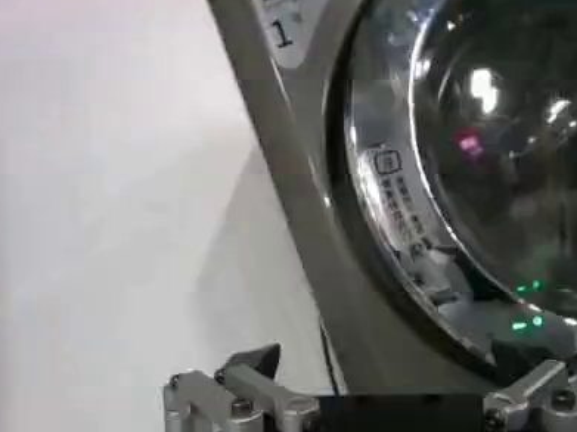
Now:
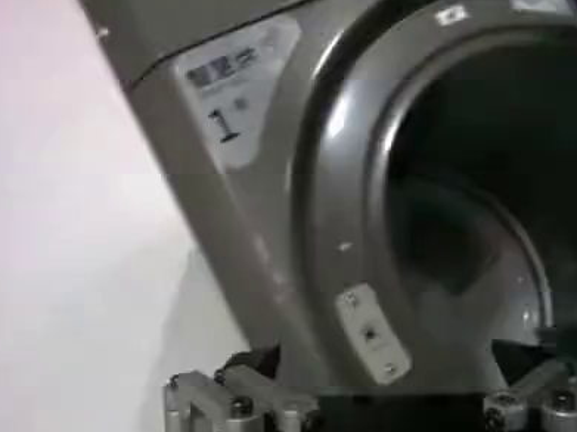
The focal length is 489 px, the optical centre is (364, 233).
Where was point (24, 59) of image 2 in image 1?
out of view
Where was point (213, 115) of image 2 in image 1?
[274, 24]
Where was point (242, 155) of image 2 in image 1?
[293, 60]
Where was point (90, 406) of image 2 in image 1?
[160, 268]
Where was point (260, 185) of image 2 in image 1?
[304, 84]
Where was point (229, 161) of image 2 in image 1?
[283, 64]
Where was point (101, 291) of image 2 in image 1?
[175, 174]
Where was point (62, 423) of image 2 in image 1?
[138, 278]
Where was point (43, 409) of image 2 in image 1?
[124, 264]
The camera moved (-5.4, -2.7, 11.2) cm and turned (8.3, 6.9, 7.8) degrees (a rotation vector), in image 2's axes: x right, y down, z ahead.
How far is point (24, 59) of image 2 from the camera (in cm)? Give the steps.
Same point in image 1: out of view, so can't triangulate
Estimated depth ≈ 125.4 cm
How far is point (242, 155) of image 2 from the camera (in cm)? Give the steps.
Same point in image 1: (293, 60)
Lens distortion: small
Without the rotation = (293, 60) rotated by (-8.3, -6.9, -7.8) degrees = (217, 148)
Parallax in x = 217 - 242 = -25 px
Pixels from centre = 217 - 364 = -147 px
Depth = (focal length × move right - pixels from centre × move ahead) / parallax = (489 × (-5.4) - (-147) × 11.2) / (-25) = (-2640.6 - (-1646.4)) / (-25) = -994.2 / (-25) = 39.8 cm
